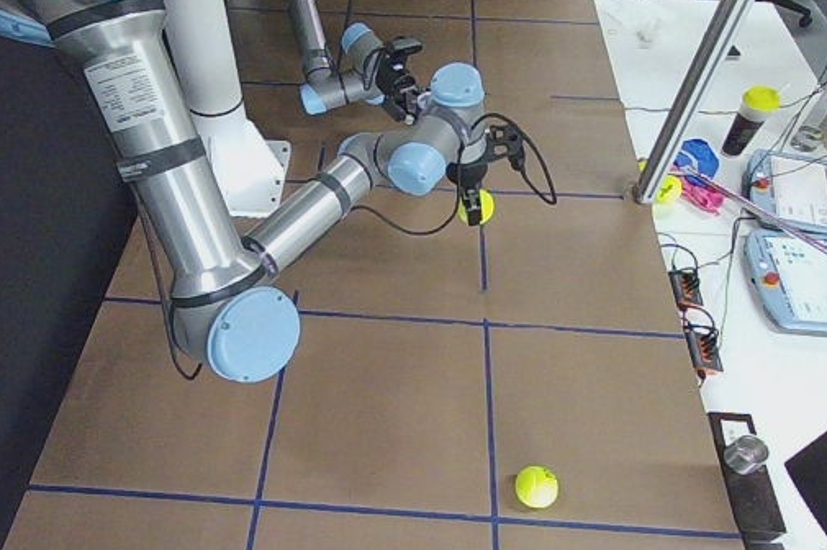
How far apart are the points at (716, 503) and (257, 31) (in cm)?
176.9
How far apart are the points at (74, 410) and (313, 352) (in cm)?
45.5
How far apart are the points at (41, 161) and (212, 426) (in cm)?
59.2
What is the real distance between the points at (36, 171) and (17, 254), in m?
0.161
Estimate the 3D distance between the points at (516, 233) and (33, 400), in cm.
108.8
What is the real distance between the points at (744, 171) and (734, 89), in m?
0.421
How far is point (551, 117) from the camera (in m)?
1.632
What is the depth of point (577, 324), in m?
1.237
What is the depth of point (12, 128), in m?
1.031
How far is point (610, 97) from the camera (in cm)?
169.2
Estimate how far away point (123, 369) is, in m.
1.171
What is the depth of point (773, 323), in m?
1.353
